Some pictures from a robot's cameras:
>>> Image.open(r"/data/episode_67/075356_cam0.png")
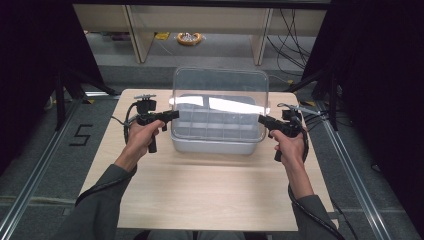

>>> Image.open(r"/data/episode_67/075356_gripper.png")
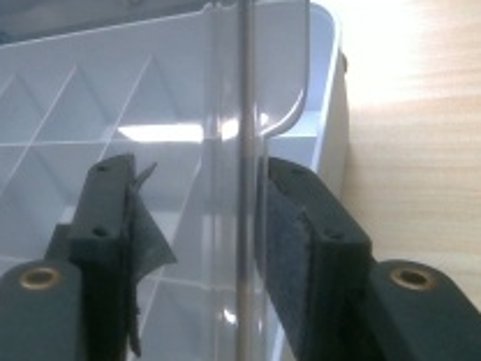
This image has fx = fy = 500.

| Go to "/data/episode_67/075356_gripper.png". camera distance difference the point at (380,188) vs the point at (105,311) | 22 centimeters. |
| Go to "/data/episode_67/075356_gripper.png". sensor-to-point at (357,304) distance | 8 centimeters. |
